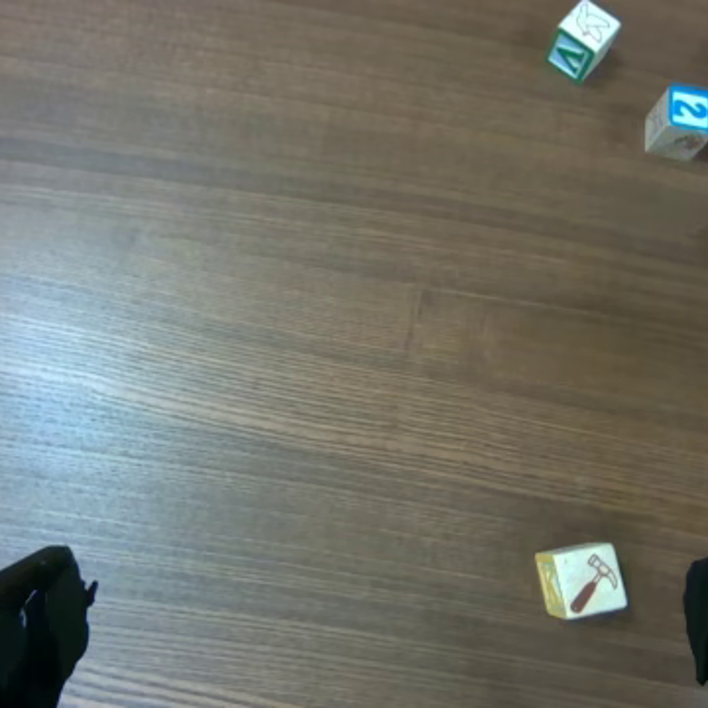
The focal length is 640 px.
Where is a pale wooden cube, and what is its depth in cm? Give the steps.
Location: (581, 573)
Opposite edges: (574, 547), (588, 615)
Size in pixels = sqrt((588 - 574)^2 + (615 - 547)^2) = 69 px
True size ≈ 3.1 cm
Depth = focal length * true size / size in pixels = 640 * 3.1 / 69 = 28.8 cm
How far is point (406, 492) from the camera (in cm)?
33.0
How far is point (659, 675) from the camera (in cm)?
31.6
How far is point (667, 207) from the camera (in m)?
0.395
